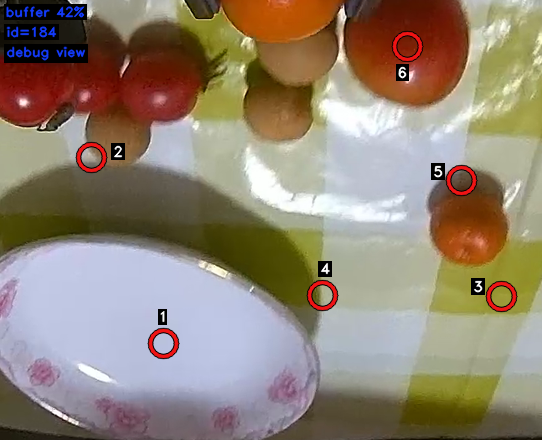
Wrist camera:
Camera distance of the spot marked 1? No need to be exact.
roughly 341 mm
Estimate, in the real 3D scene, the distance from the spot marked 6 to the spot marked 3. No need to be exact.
roughly 170 mm
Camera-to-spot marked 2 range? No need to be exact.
roughly 264 mm
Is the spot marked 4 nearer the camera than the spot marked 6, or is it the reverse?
the spot marked 6
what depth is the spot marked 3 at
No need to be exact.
roughly 300 mm
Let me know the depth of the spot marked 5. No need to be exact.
roughly 253 mm
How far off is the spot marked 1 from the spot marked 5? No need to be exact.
roughly 184 mm
